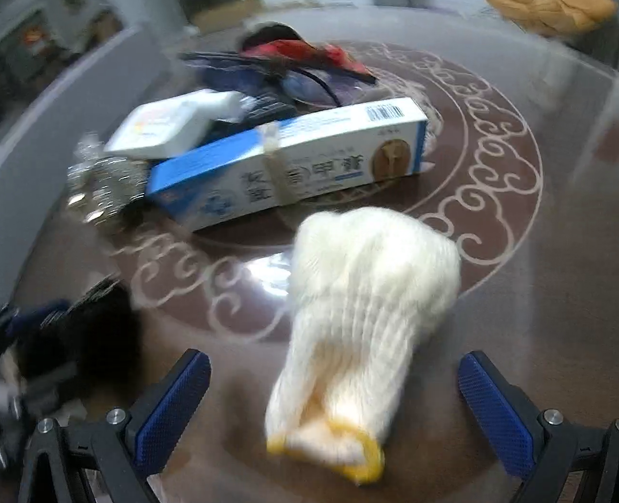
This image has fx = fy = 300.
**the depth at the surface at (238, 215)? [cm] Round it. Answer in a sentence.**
The range from the camera to the surface at (238, 215) is 19 centimeters.

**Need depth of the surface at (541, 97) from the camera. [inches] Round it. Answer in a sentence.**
In camera coordinates, the surface at (541, 97) has a depth of 8 inches.

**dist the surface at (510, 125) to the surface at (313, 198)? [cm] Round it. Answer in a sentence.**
Going straight from the surface at (510, 125) to the surface at (313, 198) covers 19 centimeters.

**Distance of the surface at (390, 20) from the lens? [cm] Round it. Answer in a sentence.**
Seen from the camera, the surface at (390, 20) lies at a depth of 37 centimeters.

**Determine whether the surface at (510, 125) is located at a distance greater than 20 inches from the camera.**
No

